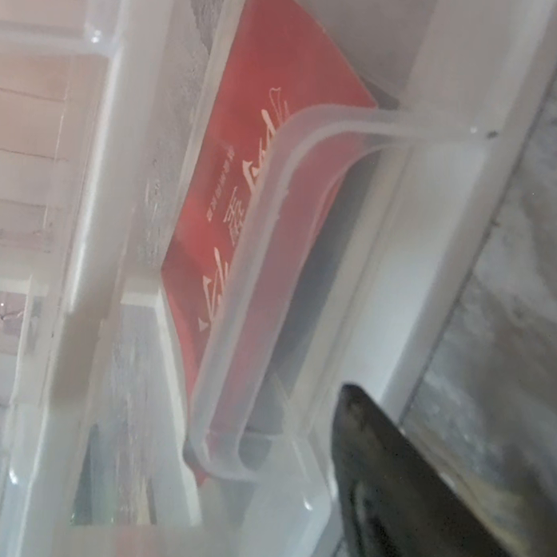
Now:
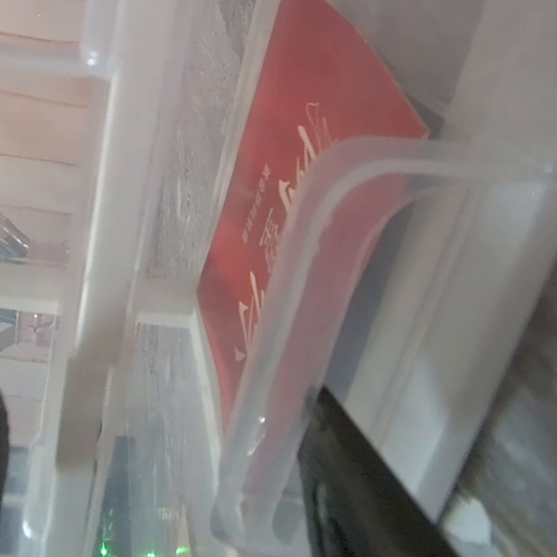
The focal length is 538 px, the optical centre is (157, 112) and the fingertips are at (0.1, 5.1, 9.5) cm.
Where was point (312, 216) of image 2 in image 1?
[277, 177]
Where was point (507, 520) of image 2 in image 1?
[423, 441]
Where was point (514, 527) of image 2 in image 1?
[428, 445]
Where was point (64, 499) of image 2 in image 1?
[52, 442]
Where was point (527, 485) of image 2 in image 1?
[440, 408]
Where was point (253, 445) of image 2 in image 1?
[217, 396]
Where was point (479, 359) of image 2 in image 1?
[424, 309]
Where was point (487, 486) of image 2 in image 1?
[410, 415]
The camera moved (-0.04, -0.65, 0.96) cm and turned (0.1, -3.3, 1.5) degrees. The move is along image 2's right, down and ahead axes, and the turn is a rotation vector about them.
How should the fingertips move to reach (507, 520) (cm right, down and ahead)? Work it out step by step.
Same point in image 1: (423, 441)
Lens distortion: small
With the camera's turn undone = (423, 441) rotated by (-0.1, 3.3, -1.5) degrees = (472, 445)
Disparity in y = 445 − 520 = -75 px
Pixels from centre = 445 − 112 = 333 px
Depth = (focal length × move down − pixels from centre × move ahead) ÷ disparity = (538 × (-0.65) − 333 × 0.96) ÷ (-75) = (-349.7 − 319.68) ÷ (-75) = -669.38 ÷ (-75) = 8.9 cm
Right of the camera ≈ 5.9 cm
Down from the camera ≈ 6.3 cm
From the fingertips = (right, down, depth) − fingertips = (5.9, 6.3, 8.9) − (0.1, 5.1, 9.5) = (5.8, 1.2, -0.6) cm
Between the fingers? no
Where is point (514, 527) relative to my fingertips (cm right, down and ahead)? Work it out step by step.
Same point in image 1: (428, 445)
Lens distortion: small
With the camera's turn undone = (428, 445) rotated by (-0.1, 3.3, -1.5) degrees = (477, 449)
Disparity in y = 449 − 527 = -78 px
Pixels from centre = 449 − 112 = 337 px
Depth = (focal length × move down − pixels from centre × move ahead) ÷ disparity = (538 × (-0.65) − 337 × 0.96) ÷ (-78) = (-349.7 − 323.52) ÷ (-78) = -673.22 ÷ (-78) = 8.6 cm
Right of the camera ≈ 5.8 cm
Down from the camera ≈ 6.2 cm
From the fingertips = (right, down, depth) − fingertips = (5.8, 6.2, 8.6) − (0.1, 5.1, 9.5) = (5.7, 1.1, -0.9) cm
Between the fingers? no
